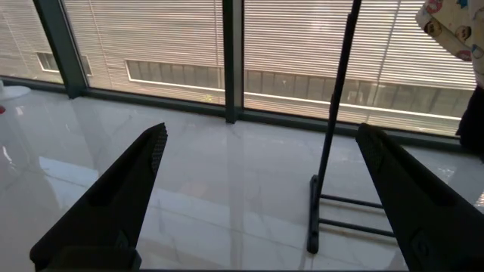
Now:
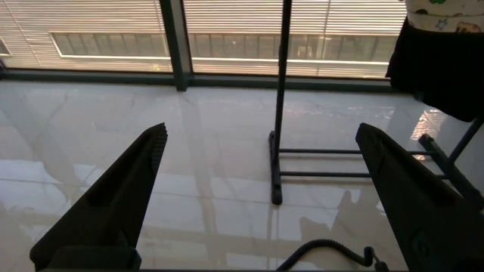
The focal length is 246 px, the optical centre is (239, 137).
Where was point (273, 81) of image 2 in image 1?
[319, 125]
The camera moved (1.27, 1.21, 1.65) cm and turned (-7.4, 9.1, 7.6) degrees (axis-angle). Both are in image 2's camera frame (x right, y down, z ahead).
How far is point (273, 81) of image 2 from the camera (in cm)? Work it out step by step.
Same point in image 1: (319, 125)
Lens distortion: small
With the camera's turn undone = (319, 125) rotated by (7.4, -9.1, -7.6) degrees = (274, 86)
Shift in y = 86 - 81 = 5 px, too small to triangulate
Depth by eye ~ 138.5 cm
